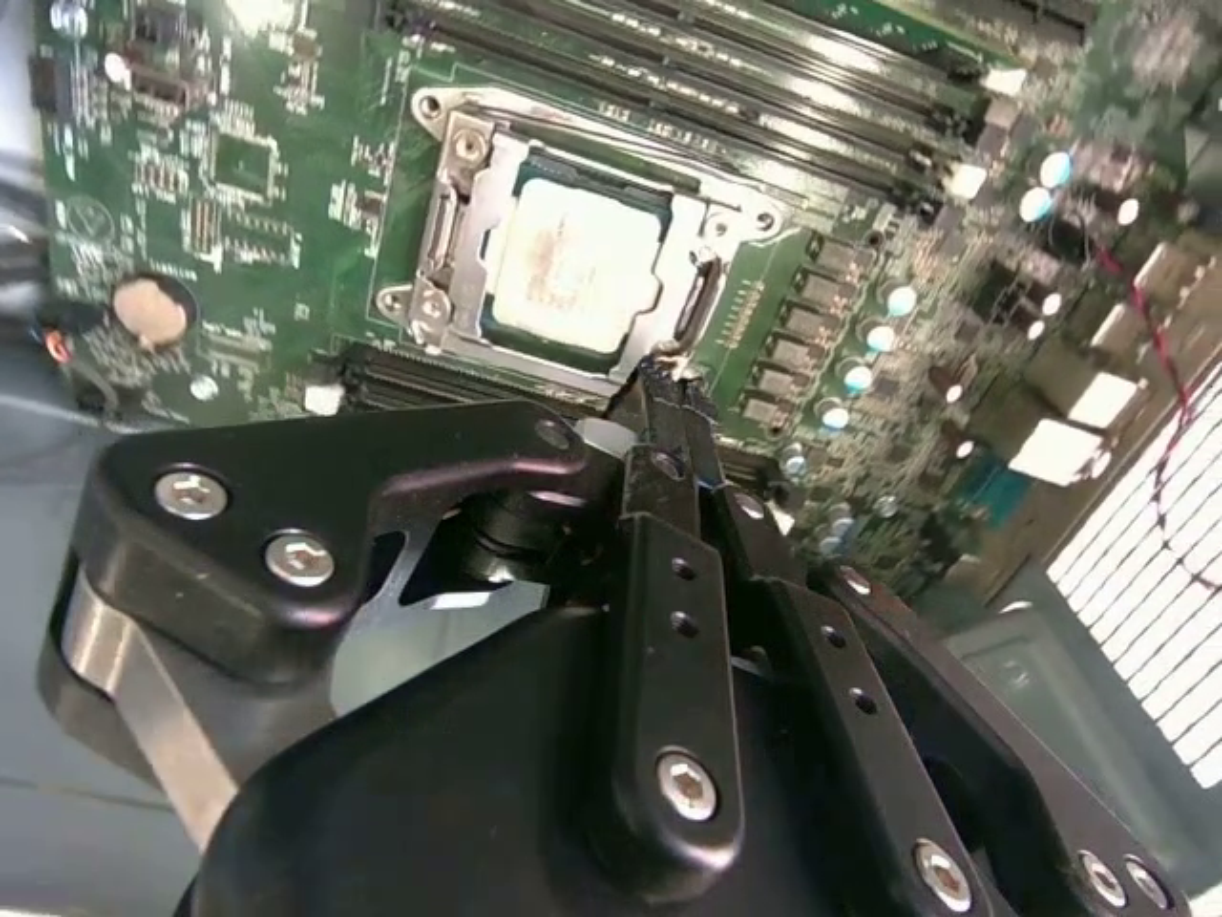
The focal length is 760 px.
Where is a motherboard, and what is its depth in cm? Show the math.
Pixel: (842, 209)
Edge pixels: (58, 296), (1184, 296)
Size in pixels = 1184 - 58 = 1126 px
Real size ≈ 32.0 cm
Depth = focal length × real size / size in pixels = 760 × 32.0 / 1126 = 21.6 cm
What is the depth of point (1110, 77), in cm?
19.1
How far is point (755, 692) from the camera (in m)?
0.087
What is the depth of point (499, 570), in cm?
10.9
